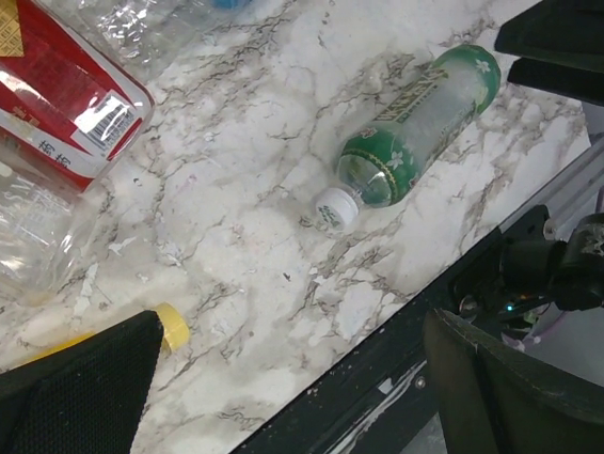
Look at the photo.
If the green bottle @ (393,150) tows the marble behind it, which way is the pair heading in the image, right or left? right
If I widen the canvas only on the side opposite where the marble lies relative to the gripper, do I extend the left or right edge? right
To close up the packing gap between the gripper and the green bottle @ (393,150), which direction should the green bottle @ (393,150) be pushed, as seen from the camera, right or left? left
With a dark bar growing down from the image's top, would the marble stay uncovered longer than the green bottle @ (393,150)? yes
